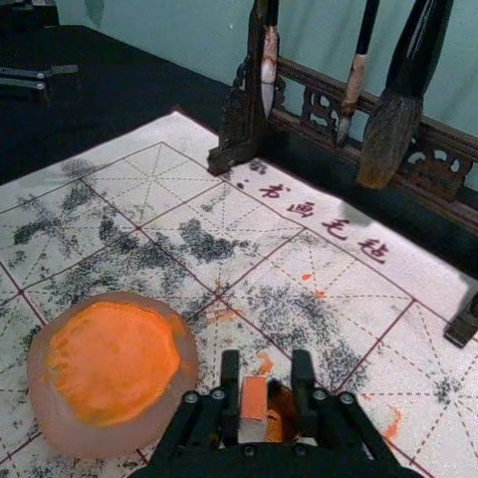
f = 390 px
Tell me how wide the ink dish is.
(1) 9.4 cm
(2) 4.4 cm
1
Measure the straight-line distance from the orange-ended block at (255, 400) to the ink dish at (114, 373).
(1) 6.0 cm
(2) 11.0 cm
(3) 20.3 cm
2
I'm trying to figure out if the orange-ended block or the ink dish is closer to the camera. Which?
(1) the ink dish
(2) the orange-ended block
2
